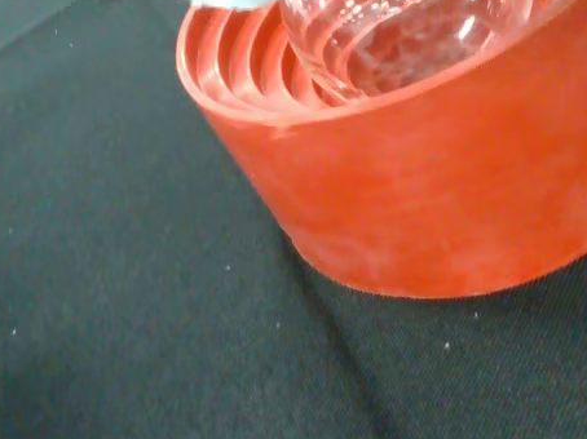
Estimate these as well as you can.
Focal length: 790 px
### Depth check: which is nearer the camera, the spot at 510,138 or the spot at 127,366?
The spot at 510,138.

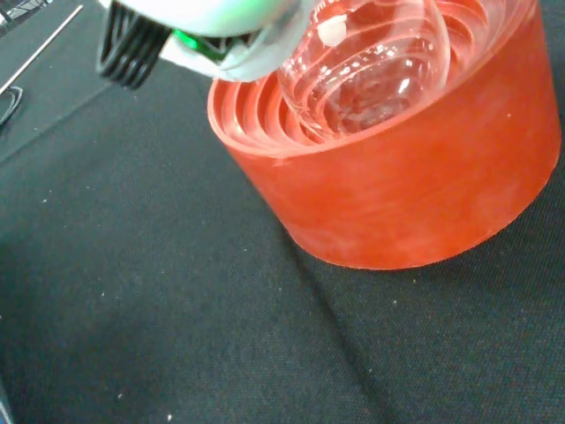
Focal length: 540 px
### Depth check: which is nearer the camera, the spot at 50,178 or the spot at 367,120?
The spot at 367,120.

